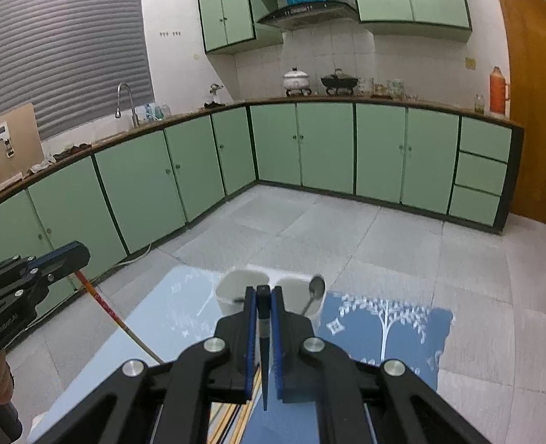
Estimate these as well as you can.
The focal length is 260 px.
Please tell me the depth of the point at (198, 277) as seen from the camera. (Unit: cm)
57.2 centimeters.
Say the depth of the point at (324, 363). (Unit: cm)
6.5 centimeters.
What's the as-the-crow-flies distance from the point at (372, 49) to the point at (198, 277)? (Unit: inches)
87.4 inches.
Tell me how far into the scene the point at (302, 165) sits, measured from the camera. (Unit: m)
2.110 meters.
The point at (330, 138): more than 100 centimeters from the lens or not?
Yes.
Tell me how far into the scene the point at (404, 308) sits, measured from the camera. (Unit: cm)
43.1 centimeters.
